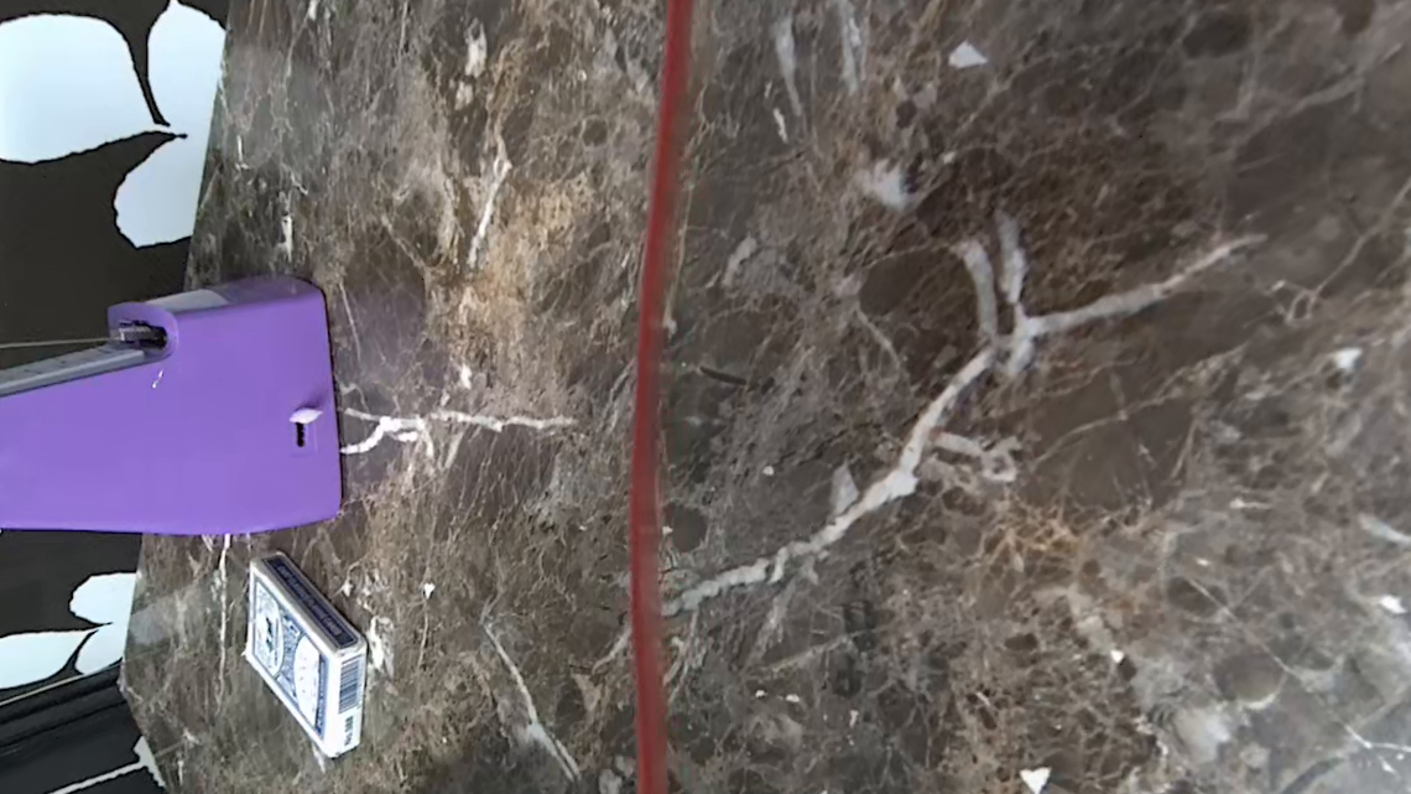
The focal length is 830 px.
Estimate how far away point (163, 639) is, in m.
0.639
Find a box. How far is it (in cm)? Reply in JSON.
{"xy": [306, 652], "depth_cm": 43.3}
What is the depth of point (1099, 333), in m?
0.184
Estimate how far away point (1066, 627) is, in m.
0.200
